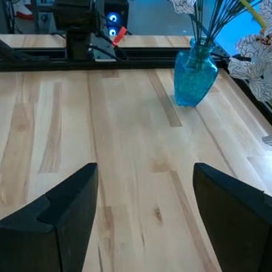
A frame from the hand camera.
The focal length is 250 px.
Q: For a student exercise: find the displacement, in the gripper frame, from the fingertips to the teal vase at (196, 72). Answer in meters. A rough figure will do. Format: JSON Use signs: + is right and down and forward.
A: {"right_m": 0.11, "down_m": 0.00, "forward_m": 0.36}
